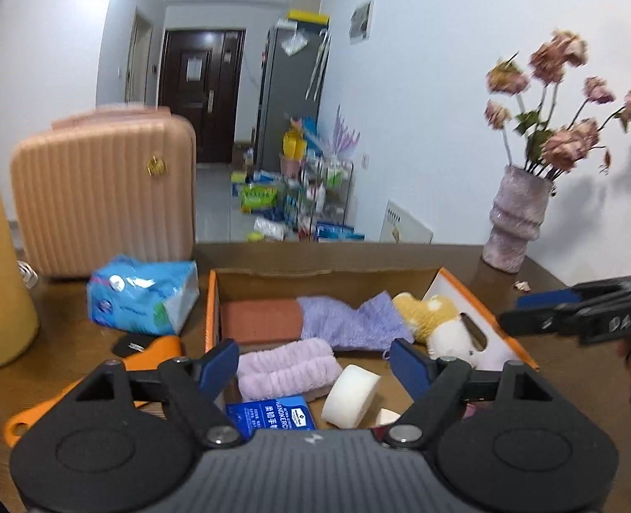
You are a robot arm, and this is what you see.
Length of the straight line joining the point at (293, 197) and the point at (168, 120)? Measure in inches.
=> 85.2
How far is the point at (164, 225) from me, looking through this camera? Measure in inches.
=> 15.8
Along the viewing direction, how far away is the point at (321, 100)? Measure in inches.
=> 105.8
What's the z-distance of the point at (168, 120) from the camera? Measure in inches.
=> 14.3
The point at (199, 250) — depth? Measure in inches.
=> 21.3
